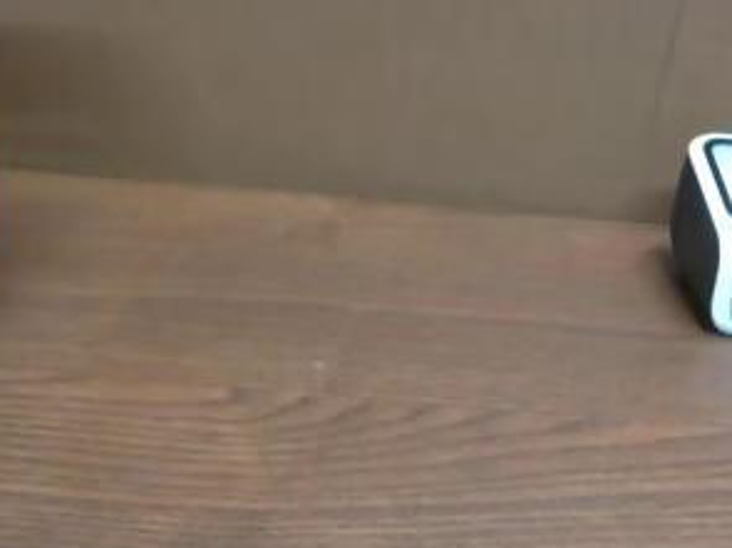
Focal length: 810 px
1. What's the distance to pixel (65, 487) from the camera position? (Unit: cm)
Roughly 33.7 cm
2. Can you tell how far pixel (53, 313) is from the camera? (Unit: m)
Roughly 0.454 m
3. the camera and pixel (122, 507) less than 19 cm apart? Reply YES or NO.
NO
